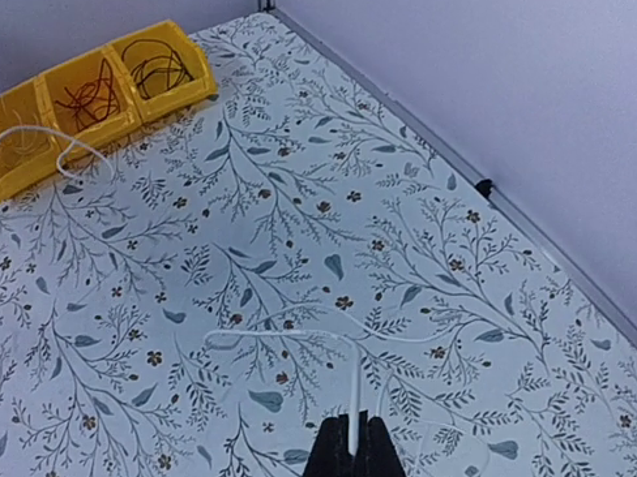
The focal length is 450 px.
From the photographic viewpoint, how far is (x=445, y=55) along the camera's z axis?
1.695 ft

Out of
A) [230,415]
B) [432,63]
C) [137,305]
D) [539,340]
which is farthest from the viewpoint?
[432,63]

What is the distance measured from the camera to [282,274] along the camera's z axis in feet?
1.549

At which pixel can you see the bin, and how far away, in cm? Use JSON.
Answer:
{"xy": [189, 93], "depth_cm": 59.7}

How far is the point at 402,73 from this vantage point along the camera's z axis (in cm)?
60.5

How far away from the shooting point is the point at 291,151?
1.889ft

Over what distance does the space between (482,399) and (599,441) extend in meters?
0.136

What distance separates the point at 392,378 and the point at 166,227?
305 mm

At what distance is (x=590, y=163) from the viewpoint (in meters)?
0.404

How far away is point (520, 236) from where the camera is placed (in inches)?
19.51

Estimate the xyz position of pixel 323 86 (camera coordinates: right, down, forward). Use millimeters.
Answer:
(6, -234, 659)

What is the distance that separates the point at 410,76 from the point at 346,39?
0.535 feet

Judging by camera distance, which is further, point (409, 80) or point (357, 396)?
point (409, 80)

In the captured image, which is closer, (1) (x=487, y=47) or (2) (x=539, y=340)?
(2) (x=539, y=340)

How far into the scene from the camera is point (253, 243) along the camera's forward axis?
494 mm

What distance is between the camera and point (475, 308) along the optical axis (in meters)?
0.445

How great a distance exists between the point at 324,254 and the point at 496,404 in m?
0.239

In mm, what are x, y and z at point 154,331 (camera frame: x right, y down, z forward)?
(-168, 97, 431)
